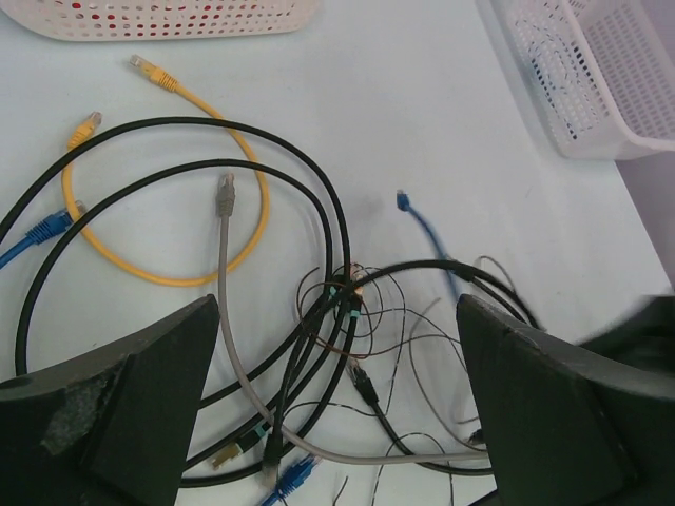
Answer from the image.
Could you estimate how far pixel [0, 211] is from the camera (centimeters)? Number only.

29.3

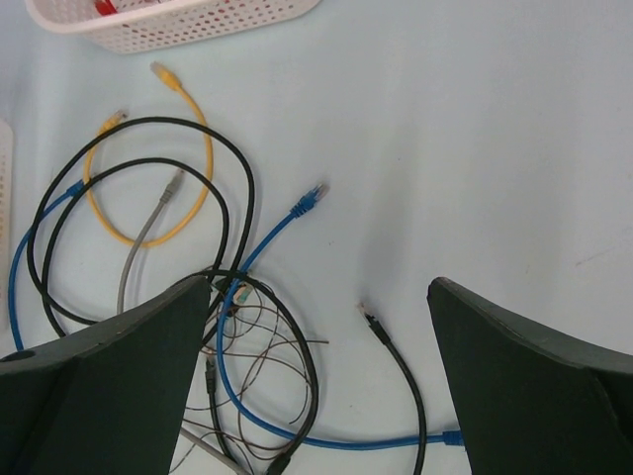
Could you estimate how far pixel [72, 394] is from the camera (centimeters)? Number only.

6.9

